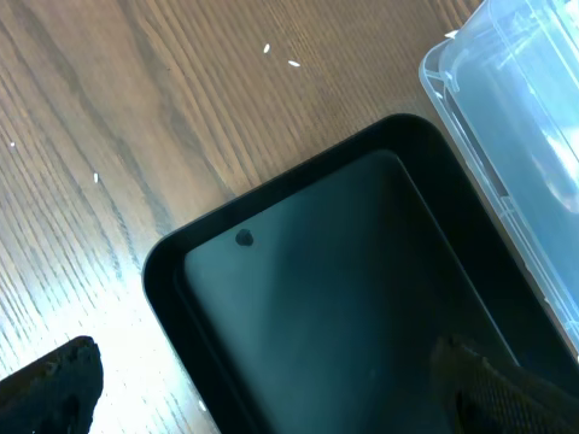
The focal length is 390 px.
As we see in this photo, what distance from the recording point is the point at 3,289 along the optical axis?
0.761 ft

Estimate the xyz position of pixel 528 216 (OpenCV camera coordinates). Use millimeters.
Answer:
(162, 0, 276)

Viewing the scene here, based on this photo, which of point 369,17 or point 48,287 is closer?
point 48,287

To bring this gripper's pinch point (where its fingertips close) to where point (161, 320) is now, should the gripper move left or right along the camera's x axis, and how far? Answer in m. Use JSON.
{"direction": "left", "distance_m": 0.063}

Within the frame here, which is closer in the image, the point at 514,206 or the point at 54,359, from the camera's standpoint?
the point at 54,359

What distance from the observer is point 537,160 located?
28.0 centimetres

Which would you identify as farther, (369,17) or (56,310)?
(369,17)

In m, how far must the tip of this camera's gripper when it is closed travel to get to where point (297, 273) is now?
0.16

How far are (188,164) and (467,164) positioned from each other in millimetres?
189

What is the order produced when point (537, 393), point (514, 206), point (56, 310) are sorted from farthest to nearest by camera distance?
1. point (514, 206)
2. point (56, 310)
3. point (537, 393)

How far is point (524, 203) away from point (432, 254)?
7.5 cm

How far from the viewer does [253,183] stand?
258mm

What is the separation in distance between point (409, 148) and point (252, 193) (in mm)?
109

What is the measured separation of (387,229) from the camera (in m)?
0.26

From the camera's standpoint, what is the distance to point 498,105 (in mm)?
280

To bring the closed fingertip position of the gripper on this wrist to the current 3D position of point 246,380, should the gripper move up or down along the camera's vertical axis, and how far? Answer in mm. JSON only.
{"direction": "down", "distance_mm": 68}

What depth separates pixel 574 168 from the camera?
282 mm

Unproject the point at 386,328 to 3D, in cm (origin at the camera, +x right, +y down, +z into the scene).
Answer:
(6.2, 7.2, 25.7)

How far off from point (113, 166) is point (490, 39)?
0.27m

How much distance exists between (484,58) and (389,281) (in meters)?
0.17

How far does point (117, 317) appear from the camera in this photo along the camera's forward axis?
23.9cm

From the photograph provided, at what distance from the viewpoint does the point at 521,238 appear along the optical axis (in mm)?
274

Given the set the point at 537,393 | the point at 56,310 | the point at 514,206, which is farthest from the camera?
the point at 514,206

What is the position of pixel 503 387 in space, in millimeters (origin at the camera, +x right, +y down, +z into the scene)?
(37, 29, 69)

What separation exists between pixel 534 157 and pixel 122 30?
29.6 centimetres

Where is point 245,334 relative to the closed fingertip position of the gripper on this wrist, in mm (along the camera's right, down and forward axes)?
(-21, 40, 151)

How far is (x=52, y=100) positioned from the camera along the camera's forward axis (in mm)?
247
